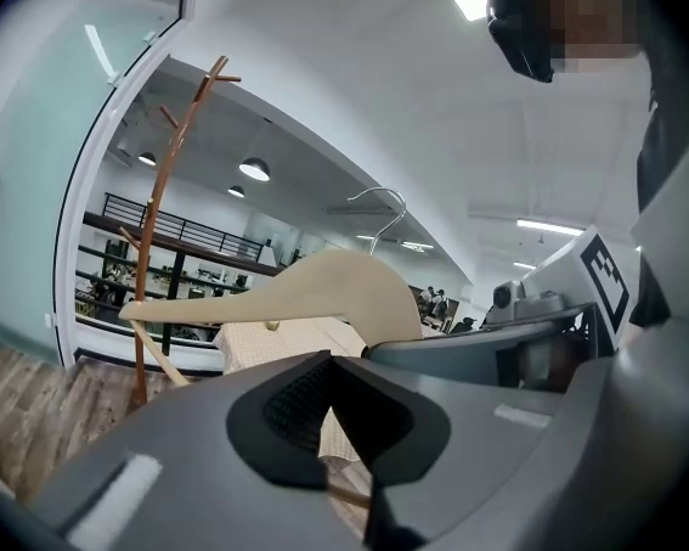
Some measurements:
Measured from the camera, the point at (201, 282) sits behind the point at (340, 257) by 1.17 metres.
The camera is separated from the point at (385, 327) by 0.12 metres.
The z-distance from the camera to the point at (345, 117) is 1.47 metres.
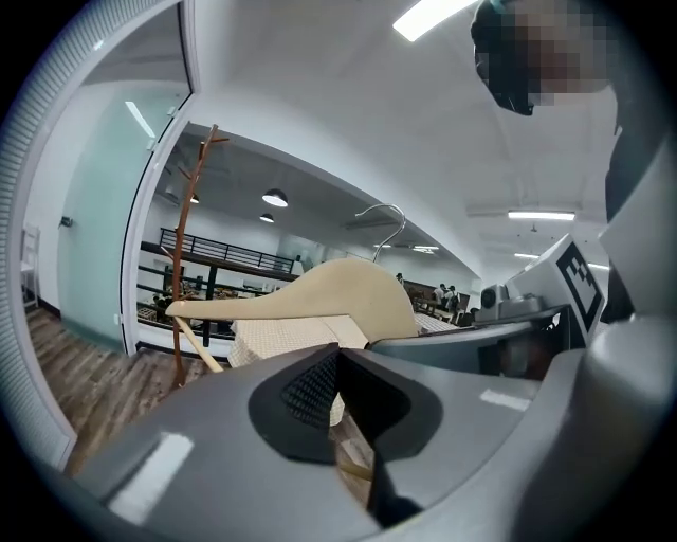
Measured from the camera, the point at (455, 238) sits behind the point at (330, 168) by 1.96 metres.
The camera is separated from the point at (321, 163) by 1.60 metres.
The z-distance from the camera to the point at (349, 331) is 1.15 metres.
